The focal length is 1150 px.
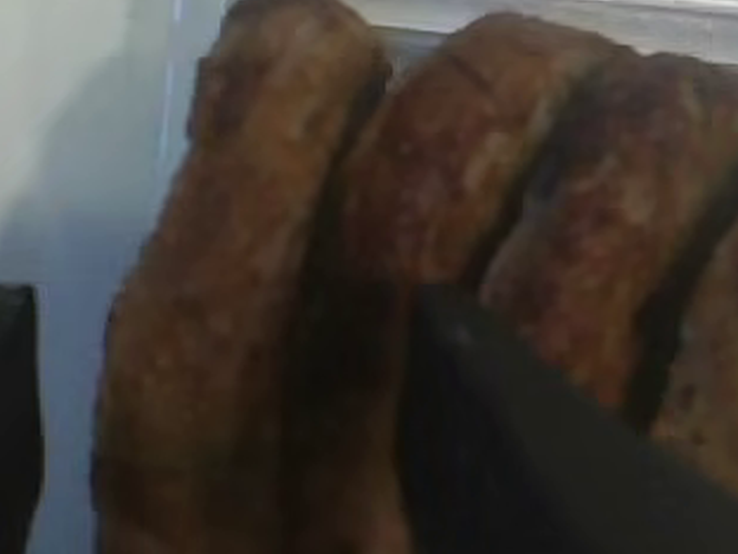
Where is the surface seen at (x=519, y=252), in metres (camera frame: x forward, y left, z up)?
(0.136, -0.017, 0.003)

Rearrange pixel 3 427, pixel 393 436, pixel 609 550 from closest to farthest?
pixel 609 550 < pixel 3 427 < pixel 393 436

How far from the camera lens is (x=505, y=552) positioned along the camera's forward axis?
0.299 ft

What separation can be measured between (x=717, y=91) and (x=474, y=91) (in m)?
0.03

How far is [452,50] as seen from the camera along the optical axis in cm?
14.3

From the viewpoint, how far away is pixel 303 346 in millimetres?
130

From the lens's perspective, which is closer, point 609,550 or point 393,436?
point 609,550

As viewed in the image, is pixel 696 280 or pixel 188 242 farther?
pixel 696 280

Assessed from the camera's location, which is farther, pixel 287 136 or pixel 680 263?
pixel 680 263

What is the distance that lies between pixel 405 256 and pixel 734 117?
0.149ft

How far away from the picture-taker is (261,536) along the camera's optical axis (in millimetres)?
122

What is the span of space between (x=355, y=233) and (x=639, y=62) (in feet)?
0.14

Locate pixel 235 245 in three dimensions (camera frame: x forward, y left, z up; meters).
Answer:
(0.113, 0.013, 0.003)

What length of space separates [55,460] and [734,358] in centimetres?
11.4

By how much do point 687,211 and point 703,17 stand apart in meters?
0.07

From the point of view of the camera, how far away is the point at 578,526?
0.08 metres

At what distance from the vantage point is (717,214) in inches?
5.70

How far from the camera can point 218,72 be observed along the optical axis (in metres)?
0.12

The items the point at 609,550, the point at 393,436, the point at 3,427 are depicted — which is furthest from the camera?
the point at 393,436

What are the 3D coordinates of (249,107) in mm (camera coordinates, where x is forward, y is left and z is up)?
(117, 12, 17)

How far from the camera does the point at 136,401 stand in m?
0.11

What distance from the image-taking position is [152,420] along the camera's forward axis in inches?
4.36

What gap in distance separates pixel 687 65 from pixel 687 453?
0.155 ft
